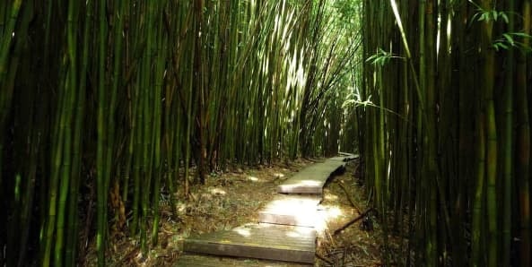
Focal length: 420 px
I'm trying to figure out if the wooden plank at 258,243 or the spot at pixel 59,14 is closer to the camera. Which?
the spot at pixel 59,14
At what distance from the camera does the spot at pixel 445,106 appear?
2.44 m
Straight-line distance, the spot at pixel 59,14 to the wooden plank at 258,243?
2.07 m
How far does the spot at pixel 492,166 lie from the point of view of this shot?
2.12 m
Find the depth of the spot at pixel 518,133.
2.16 m
